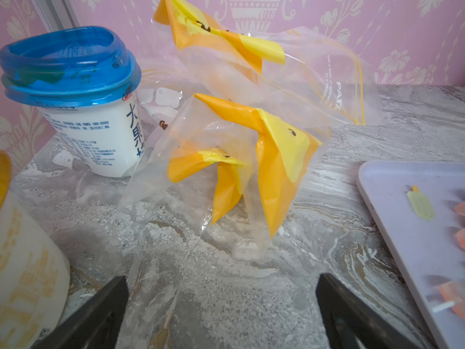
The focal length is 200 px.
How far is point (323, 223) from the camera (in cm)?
18.2
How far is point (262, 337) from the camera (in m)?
0.129
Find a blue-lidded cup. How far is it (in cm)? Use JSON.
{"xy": [72, 72], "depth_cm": 13.7}
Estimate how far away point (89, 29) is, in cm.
17.4
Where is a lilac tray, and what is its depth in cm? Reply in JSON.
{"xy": [433, 261], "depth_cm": 15.7}
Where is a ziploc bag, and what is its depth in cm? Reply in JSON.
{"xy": [228, 151], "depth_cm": 15.2}
